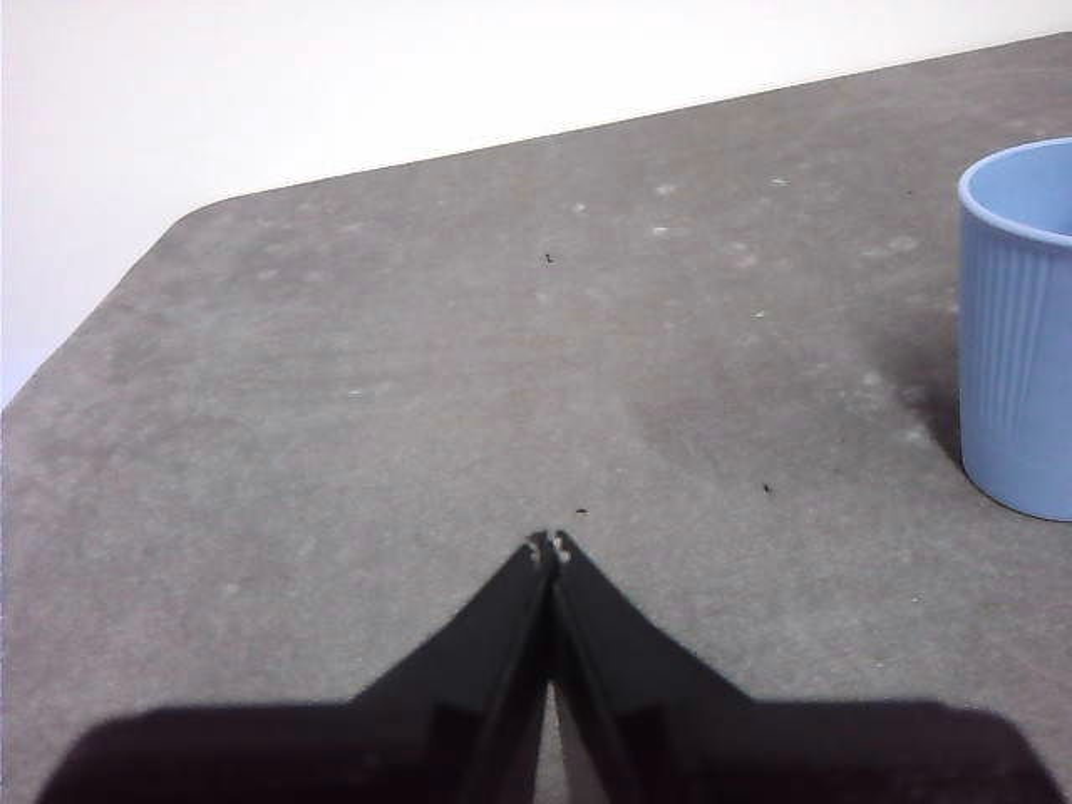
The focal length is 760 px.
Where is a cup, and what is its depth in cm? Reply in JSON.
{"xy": [1014, 191], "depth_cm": 25.2}
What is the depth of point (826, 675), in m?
0.23
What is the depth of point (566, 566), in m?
0.11
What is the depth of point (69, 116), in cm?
68.2
